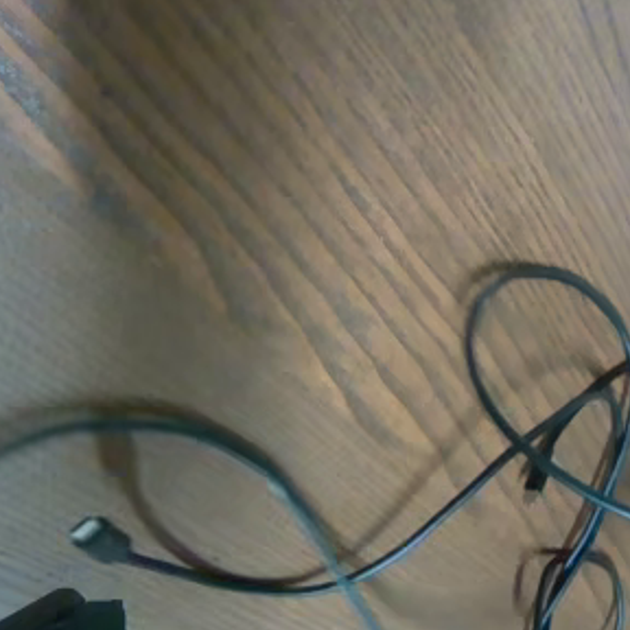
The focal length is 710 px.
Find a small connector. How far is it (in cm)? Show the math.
Position in the image: (97, 534)
Opposite edges: (78, 523), (127, 556)
Size in pixels = sqrt((127 - 78)^2 + (556 - 523)^2) = 59 px
True size ≈ 2.2 cm
Distance = focal length * true size / size in pixels = 710 * 2.2 / 59 = 26.5 cm
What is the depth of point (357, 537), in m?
0.329
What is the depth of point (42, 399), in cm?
23.3
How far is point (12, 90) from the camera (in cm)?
20.1
